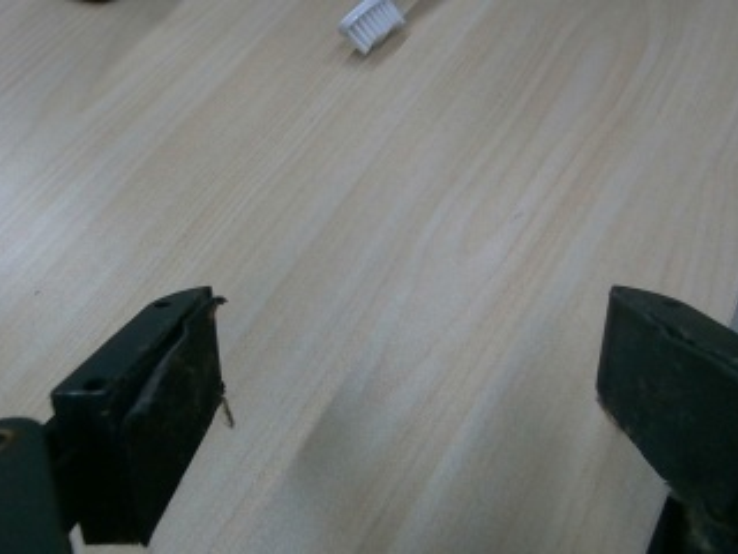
Looking at the point at <303, 28> and the point at <127, 308>, the camera sits closer to the point at <127, 308>.
As for the point at <476, 181> and the point at <74, 105>, the farther away is the point at <74, 105>.
In camera coordinates, the point at <231, 45> has a depth of 212 mm.
Depth comparison of the point at <197, 158> and the point at <621, 358>: the farther is the point at <197, 158>.
